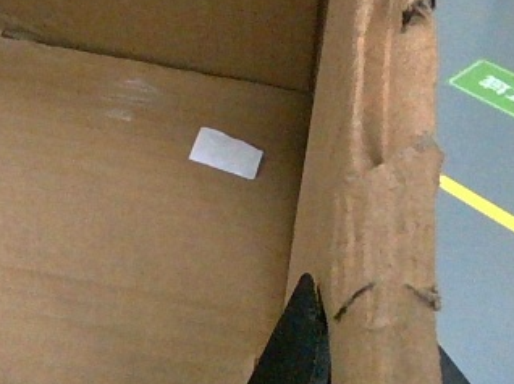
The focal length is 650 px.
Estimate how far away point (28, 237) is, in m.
0.261
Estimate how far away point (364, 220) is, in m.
0.073
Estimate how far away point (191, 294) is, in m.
0.253
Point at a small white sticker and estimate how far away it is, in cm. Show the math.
Location: (217, 150)
Opposite edges: (194, 142), (258, 163)
Size in pixels = sqrt((258 - 194)^2 + (163 - 142)^2) = 67 px
Physical size ≈ 3.0 cm
Distance = focal length * physical size / size in pixels = 650 * 3.0 / 67 = 29.1 cm
